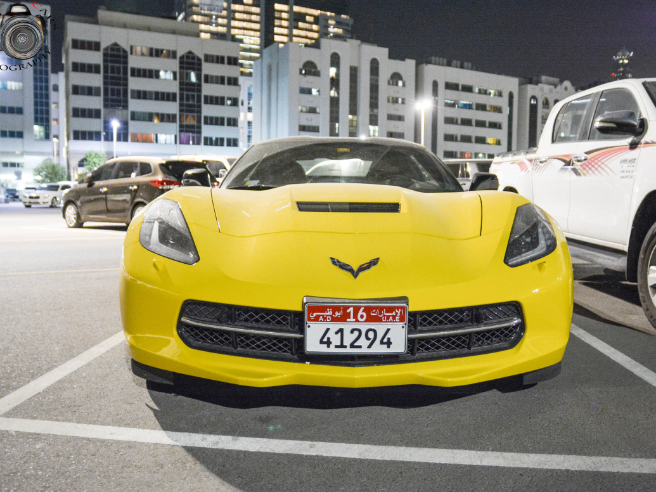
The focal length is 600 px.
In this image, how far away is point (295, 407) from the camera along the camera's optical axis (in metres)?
2.93

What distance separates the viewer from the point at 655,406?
2887mm

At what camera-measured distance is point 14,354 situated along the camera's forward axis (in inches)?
152

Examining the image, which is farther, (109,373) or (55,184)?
(55,184)

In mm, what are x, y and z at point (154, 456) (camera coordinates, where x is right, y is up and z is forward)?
(-686, -832, 2384)

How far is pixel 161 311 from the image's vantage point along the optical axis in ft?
8.29

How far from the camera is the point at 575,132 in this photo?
5.82 m

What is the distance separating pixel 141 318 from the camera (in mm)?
2578

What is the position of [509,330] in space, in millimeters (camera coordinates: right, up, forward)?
(777, -361, 2519)

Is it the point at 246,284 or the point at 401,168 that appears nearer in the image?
the point at 246,284

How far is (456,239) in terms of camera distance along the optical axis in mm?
2678

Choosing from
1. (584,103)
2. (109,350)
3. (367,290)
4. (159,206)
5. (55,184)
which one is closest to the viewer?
(367,290)

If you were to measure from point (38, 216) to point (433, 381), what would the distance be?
2337 centimetres

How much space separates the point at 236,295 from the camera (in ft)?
7.92

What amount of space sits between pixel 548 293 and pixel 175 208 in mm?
1809

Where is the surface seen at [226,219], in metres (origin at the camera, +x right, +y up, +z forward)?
(-0.48, 0.13, 2.86)

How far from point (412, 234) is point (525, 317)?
60cm

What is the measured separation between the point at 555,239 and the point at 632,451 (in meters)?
1.00

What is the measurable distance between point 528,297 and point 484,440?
64 cm

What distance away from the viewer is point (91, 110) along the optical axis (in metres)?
81.6

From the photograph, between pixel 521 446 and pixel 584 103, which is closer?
pixel 521 446

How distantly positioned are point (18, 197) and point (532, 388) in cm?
6896

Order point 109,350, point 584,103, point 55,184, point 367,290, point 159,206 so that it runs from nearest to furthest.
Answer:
point 367,290 < point 159,206 < point 109,350 < point 584,103 < point 55,184
